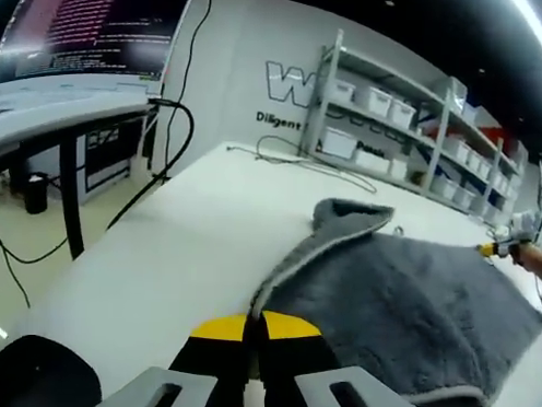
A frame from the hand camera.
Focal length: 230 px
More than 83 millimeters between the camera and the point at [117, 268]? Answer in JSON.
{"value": true}
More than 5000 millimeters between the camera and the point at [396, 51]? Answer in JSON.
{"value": false}
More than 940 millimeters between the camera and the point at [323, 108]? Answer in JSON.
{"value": true}
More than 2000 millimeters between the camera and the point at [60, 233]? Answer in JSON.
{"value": false}
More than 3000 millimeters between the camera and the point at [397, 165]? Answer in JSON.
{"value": false}
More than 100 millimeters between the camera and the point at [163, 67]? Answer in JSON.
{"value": true}
